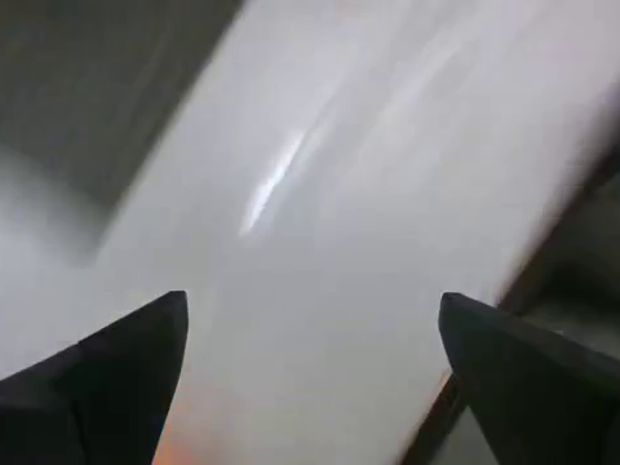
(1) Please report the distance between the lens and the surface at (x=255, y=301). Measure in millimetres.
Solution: 241 millimetres
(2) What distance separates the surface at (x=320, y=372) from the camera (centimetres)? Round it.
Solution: 25 centimetres
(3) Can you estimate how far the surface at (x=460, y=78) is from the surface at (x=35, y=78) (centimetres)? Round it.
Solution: 25 centimetres
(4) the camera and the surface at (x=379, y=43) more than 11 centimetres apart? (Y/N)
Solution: Y
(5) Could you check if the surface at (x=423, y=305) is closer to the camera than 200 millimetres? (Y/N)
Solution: N
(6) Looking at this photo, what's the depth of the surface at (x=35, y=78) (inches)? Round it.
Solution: 8 inches
